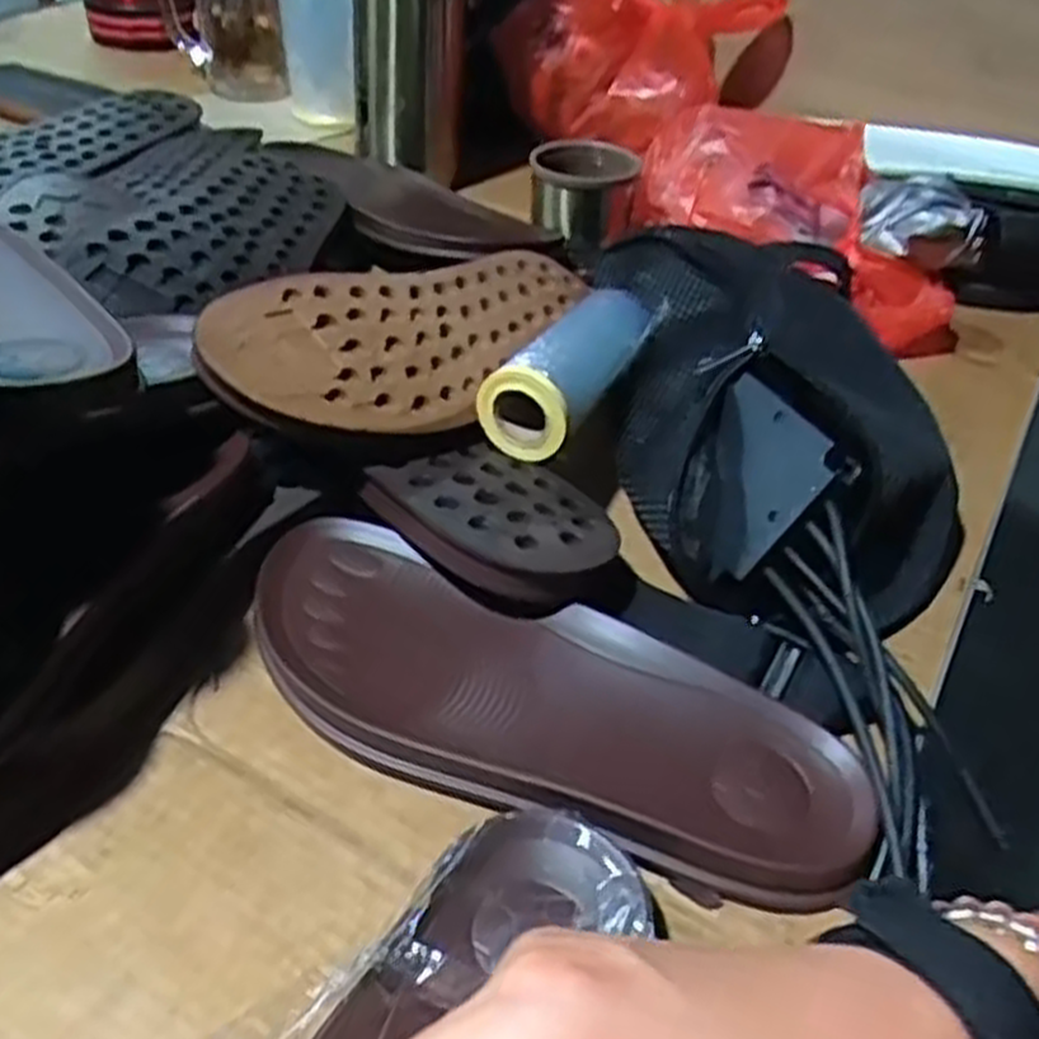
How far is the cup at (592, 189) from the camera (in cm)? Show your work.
Opposite edges: (583, 139), (583, 253)
Physical span: about 7.6 cm
Span in pixels = 253 - 139 = 114 px
Focal length: about 990 px
Depth = focal length * physical span / span in pixels = 990 * 7.6 / 114 = 66.0 cm
